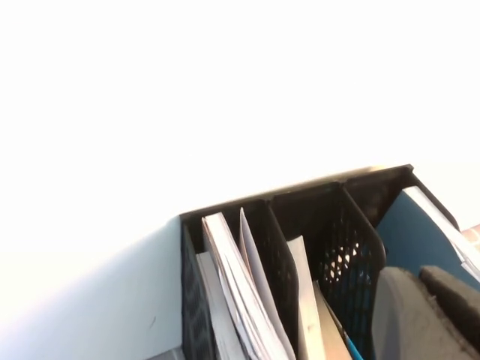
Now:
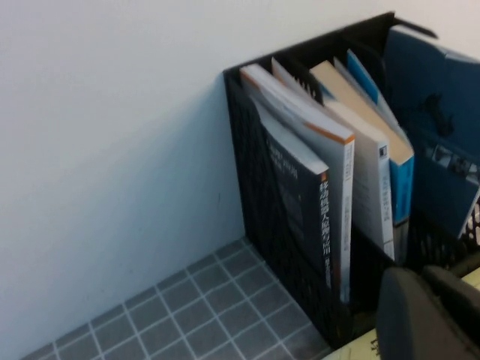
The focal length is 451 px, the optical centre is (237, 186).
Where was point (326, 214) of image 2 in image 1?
out of view
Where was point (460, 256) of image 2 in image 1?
out of view
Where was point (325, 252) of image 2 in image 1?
out of view
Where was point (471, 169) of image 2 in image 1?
out of view
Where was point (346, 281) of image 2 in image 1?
out of view
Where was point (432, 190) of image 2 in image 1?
out of view
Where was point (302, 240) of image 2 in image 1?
out of view
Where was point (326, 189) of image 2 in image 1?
out of view
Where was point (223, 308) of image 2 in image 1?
out of view
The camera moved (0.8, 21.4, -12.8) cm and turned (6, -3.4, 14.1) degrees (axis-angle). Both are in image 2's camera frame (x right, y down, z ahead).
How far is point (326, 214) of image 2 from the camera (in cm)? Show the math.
In image 1: out of view, so can't triangulate
Estimated depth ≈ 45.2 cm
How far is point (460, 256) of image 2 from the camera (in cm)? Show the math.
In image 1: out of view, so can't triangulate
Estimated depth ≈ 54.1 cm
